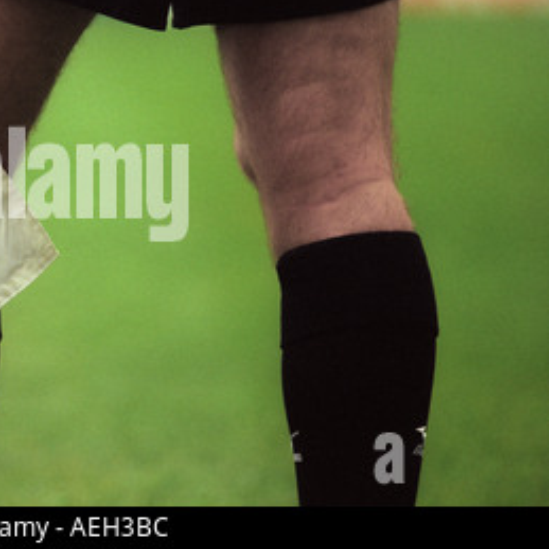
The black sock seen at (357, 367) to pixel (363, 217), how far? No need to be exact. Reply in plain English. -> Around 0.1 m, point to point.
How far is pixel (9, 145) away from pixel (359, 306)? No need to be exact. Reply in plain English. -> Estimated: 0.3 m.
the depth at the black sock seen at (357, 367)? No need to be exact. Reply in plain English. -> Estimated at 1.9 m.
